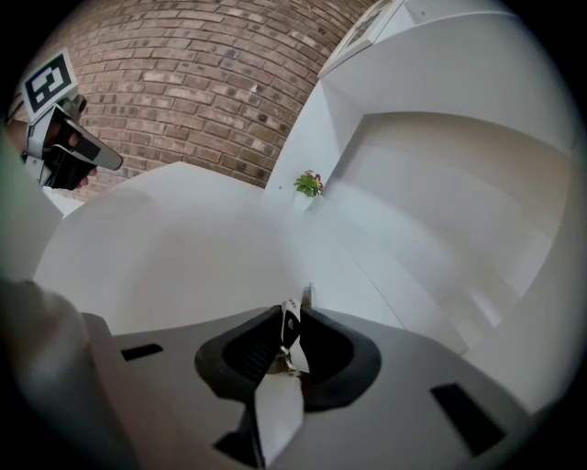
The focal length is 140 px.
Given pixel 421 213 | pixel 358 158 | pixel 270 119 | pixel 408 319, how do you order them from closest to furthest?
pixel 408 319
pixel 421 213
pixel 270 119
pixel 358 158

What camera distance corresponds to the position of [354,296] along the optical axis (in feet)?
0.723

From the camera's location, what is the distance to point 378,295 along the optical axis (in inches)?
10.29

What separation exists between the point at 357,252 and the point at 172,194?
463 millimetres

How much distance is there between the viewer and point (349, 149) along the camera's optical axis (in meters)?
0.612

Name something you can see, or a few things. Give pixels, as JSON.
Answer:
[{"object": "metal clip", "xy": [290, 324]}]

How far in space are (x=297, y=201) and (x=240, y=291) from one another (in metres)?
0.422

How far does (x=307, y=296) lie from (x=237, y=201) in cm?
28.1

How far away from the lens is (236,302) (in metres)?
0.127

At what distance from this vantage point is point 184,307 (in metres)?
0.096

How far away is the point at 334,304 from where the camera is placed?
18.5cm

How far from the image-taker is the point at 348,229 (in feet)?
1.353

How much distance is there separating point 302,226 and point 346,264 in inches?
6.26

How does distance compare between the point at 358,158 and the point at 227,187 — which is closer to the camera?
the point at 227,187

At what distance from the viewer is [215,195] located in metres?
0.304

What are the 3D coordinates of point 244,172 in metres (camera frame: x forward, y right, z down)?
(0.600, -0.227, -0.310)

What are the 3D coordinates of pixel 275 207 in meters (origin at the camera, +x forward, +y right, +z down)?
(0.430, -0.054, -0.097)

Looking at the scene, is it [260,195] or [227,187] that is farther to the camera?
[260,195]
